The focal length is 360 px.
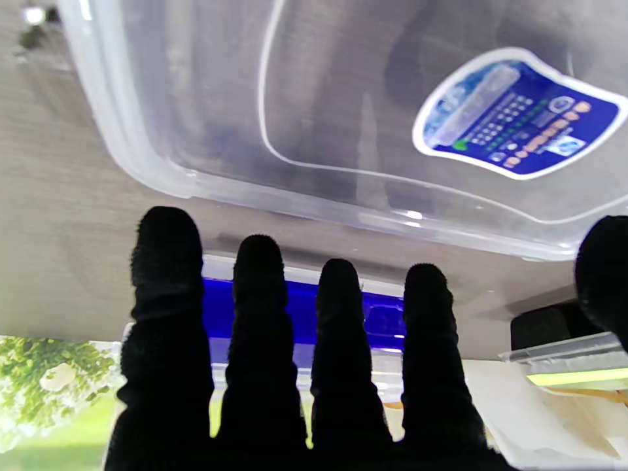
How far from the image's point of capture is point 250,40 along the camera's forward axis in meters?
0.085

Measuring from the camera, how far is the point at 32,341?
0.433m

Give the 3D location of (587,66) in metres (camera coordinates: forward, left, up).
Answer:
(0.091, -0.071, 0.044)

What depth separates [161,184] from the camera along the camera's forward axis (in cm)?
14.0

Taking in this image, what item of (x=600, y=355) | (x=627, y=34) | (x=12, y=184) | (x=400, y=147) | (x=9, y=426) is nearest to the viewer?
(x=627, y=34)

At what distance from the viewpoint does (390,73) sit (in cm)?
9.3

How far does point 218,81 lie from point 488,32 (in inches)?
2.70

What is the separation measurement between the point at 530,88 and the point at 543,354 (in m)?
0.251

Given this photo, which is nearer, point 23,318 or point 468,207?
point 468,207

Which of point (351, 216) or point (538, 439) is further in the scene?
point (538, 439)

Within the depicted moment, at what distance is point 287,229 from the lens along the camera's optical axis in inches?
6.76

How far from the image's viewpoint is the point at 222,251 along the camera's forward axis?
18.8 centimetres

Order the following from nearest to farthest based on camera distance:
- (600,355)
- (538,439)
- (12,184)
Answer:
1. (12,184)
2. (600,355)
3. (538,439)

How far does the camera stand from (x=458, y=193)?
0.143m

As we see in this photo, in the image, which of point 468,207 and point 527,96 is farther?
point 468,207

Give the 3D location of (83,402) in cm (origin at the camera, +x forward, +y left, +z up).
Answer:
(42.2, 27.1, -19.6)

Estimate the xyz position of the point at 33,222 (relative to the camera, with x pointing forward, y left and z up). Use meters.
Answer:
(0.168, 0.132, 0.006)

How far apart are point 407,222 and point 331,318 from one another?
73 millimetres

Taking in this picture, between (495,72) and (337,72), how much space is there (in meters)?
0.042

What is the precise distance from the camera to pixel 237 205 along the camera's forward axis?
153 mm

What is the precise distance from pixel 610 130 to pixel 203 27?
4.92 inches

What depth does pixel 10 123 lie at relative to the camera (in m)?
0.112

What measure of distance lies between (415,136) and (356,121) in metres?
0.021
